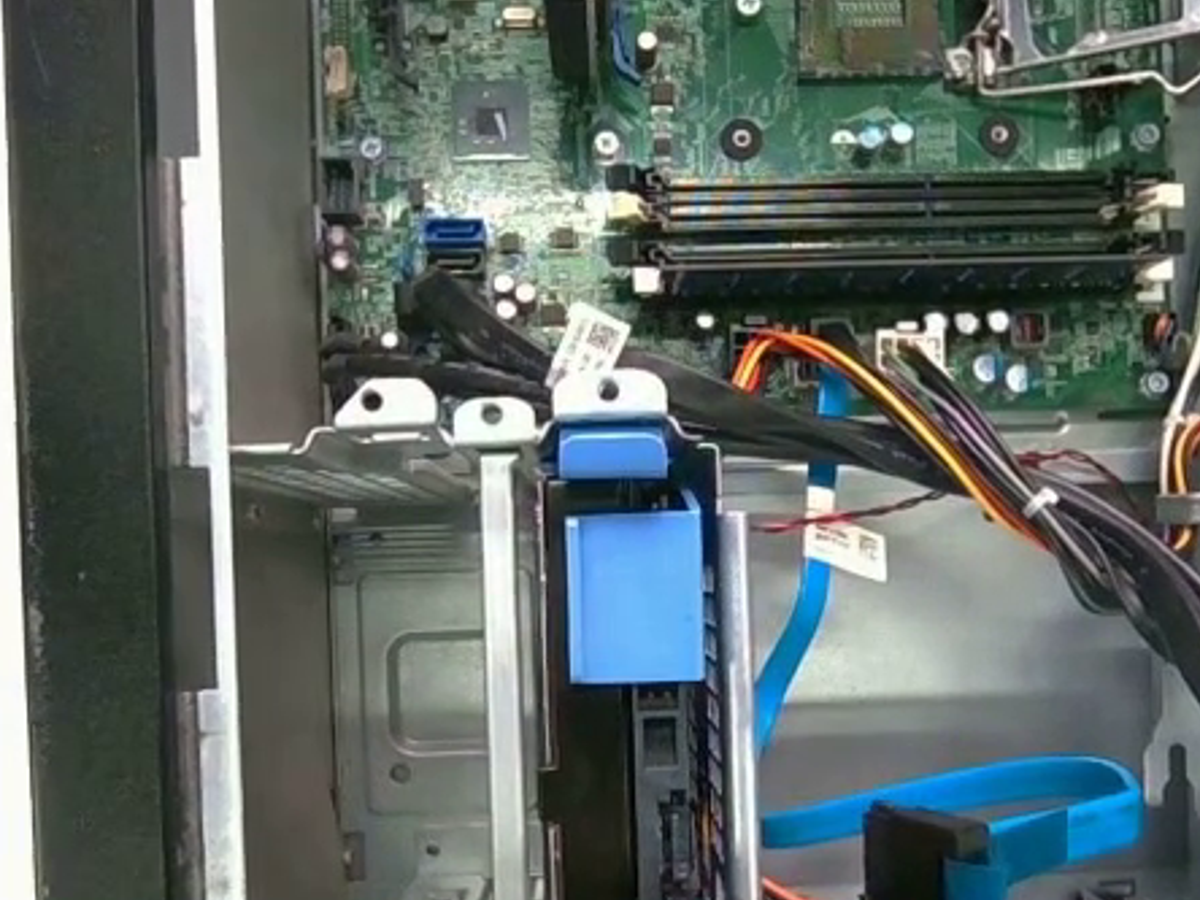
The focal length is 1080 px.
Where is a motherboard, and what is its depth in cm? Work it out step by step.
Location: (693, 120)
Opposite edges: (322, 158), (1166, 158)
Size in pixels = 1166 - 322 = 844 px
Actual size: about 24.4 cm
Depth = focal length * actual size / size in pixels = 1080 * 24.4 / 844 = 31.2 cm
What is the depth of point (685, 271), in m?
0.29
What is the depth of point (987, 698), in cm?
32.9
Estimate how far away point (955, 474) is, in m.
0.26
